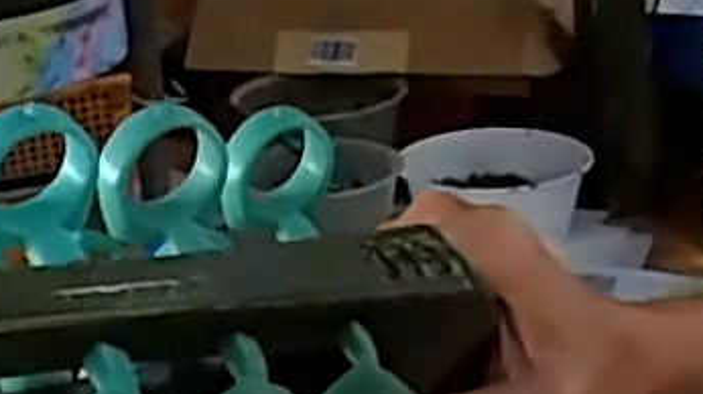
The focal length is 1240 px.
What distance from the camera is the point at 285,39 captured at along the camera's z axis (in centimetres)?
125.5

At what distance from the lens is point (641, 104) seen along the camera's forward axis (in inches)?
42.57

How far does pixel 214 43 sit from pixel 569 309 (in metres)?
0.953

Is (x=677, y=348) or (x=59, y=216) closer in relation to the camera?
(x=59, y=216)

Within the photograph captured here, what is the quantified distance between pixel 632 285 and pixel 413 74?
0.328m

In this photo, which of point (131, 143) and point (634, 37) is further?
point (634, 37)

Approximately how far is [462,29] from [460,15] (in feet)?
0.049

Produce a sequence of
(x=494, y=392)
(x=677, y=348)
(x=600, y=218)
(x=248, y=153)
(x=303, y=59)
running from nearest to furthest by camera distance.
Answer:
(x=248, y=153)
(x=494, y=392)
(x=677, y=348)
(x=600, y=218)
(x=303, y=59)

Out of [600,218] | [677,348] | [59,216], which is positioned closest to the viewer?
[59,216]

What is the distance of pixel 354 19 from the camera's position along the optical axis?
1251 millimetres

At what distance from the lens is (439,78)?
1219 millimetres

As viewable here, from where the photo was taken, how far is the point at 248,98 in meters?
1.220

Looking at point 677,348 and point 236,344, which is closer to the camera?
point 236,344

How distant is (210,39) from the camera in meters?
1.261

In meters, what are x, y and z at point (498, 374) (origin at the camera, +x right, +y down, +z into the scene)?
(0.038, 0.046, 0.330)

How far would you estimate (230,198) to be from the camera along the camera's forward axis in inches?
10.55

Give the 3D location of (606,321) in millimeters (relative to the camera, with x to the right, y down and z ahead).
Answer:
(73, 36, 367)

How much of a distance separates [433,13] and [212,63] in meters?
0.236

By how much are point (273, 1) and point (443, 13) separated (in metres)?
0.188

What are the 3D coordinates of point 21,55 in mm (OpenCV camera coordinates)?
(-285, -122, 1051)

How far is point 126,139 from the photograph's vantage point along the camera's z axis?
0.795ft

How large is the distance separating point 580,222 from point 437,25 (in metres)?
0.251

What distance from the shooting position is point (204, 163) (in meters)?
0.248
